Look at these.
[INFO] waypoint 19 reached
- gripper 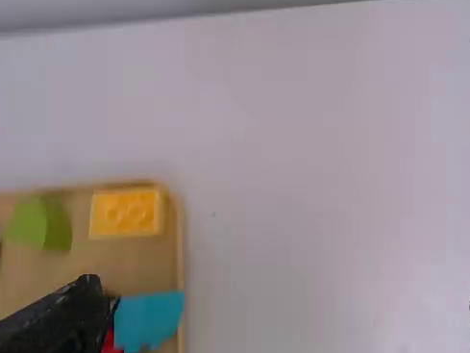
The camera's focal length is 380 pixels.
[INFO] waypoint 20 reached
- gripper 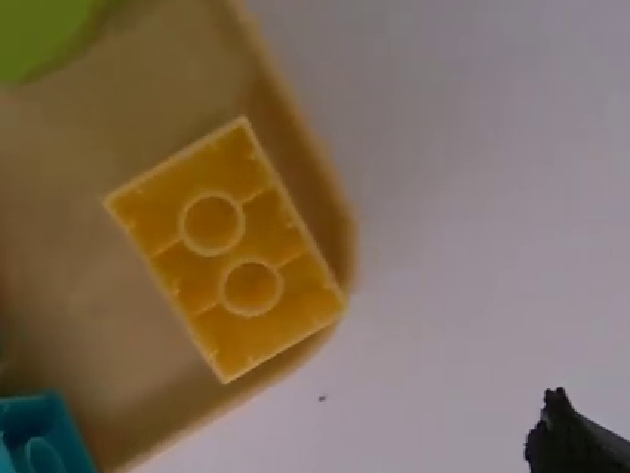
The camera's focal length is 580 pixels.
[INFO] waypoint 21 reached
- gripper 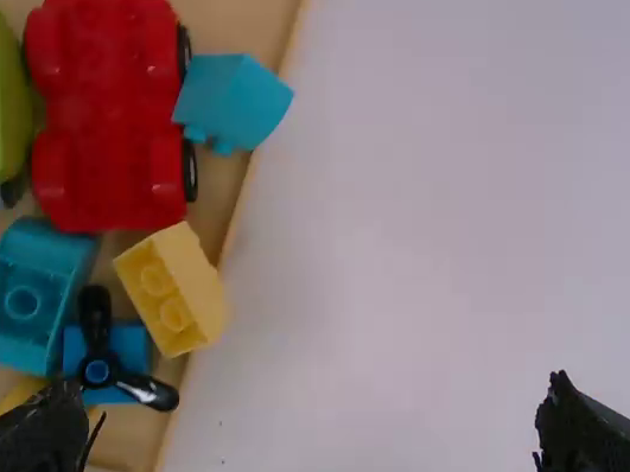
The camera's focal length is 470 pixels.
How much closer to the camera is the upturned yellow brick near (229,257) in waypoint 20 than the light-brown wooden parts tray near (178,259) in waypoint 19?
0.150 metres

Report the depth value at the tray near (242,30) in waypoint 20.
0.127 metres

